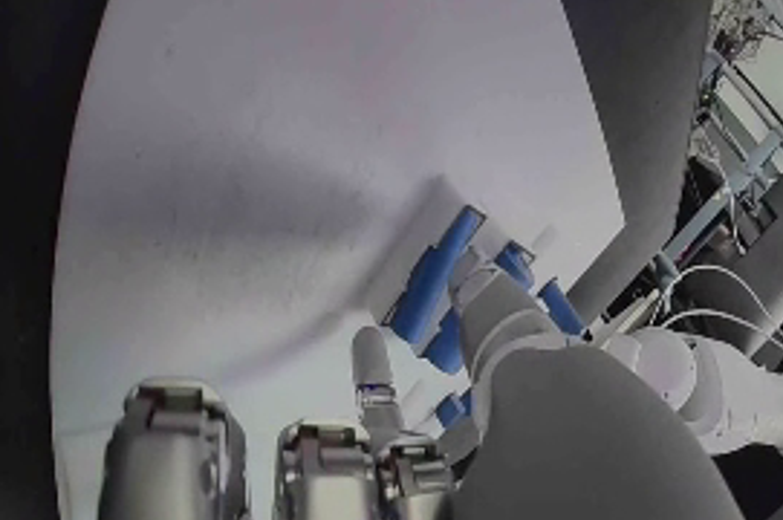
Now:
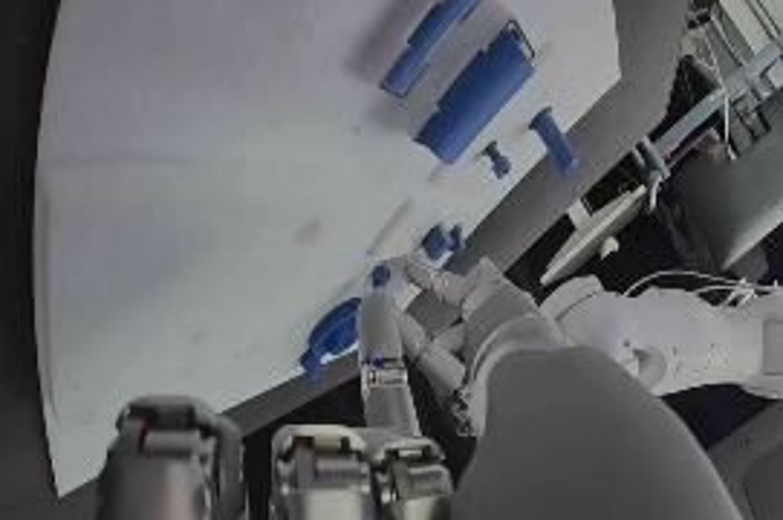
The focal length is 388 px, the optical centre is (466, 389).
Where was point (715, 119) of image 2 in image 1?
[722, 216]
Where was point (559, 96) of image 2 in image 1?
[562, 265]
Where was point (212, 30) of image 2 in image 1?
[211, 317]
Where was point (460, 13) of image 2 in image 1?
[455, 251]
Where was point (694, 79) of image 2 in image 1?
[700, 176]
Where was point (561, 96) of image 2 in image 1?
[565, 264]
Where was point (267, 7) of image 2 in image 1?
[262, 286]
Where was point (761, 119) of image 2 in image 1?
[767, 209]
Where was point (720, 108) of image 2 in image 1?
[727, 205]
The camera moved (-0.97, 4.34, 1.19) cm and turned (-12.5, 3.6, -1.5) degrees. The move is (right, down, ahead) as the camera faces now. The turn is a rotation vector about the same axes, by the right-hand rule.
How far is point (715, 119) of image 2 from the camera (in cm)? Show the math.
Same point in image 1: (722, 216)
Lens distortion: too large to triangulate
Depth by eye ≈ 119.9 cm
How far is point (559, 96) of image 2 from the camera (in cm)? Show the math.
Same point in image 1: (562, 265)
Lens distortion: too large to triangulate
Depth by eye ≈ 27.2 cm
